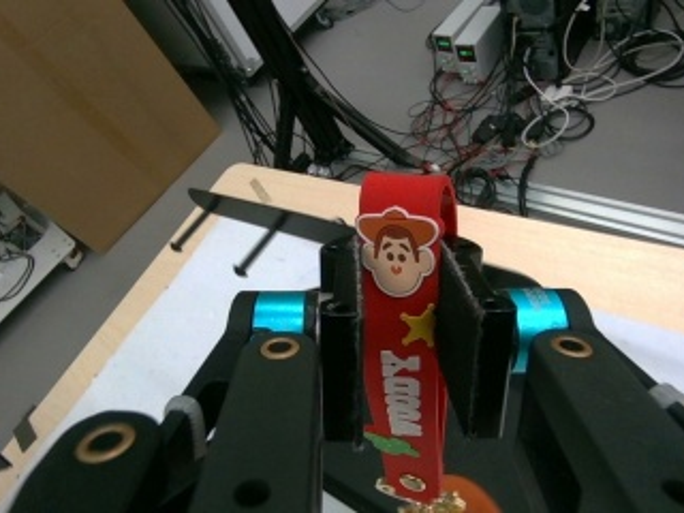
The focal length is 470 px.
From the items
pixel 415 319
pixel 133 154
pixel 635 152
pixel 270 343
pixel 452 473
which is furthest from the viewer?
pixel 133 154

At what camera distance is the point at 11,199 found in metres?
2.039

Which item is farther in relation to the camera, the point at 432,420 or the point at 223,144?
the point at 223,144

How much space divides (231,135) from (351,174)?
0.762m

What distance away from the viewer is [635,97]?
4.158 feet

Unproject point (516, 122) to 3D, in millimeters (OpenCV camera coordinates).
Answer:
(517, -396, 1368)

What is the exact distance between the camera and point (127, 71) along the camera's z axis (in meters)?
1.671

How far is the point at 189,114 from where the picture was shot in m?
1.914

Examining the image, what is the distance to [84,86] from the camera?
5.234 feet

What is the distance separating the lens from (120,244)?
186.6 centimetres

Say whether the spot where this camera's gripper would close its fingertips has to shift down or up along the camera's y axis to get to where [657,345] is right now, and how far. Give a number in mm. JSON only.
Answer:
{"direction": "down", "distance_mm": 57}

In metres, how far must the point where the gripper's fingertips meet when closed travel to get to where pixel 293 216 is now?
0.165

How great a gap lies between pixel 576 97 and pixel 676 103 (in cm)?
24.6

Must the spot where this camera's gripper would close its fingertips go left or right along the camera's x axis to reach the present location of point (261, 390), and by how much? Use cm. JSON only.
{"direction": "left", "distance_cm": 2.0}

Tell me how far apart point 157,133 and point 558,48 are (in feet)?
4.801

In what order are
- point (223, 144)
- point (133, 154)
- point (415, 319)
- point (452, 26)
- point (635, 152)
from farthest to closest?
point (223, 144), point (133, 154), point (452, 26), point (635, 152), point (415, 319)

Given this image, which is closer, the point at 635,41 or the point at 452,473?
the point at 452,473

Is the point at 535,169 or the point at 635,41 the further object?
the point at 635,41

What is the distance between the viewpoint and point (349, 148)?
1.615 metres

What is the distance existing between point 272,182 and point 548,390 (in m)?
0.608

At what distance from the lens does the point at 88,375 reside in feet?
1.882

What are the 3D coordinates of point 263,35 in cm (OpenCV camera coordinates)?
(-20.4, -58.0, 121.5)

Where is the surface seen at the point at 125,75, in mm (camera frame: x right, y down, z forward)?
(-781, -651, 1674)

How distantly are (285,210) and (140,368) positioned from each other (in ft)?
1.151

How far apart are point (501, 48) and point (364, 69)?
1.927 feet

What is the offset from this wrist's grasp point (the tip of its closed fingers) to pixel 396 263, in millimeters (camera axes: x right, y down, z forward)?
(0, -5, -20)

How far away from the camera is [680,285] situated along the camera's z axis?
1.184 ft
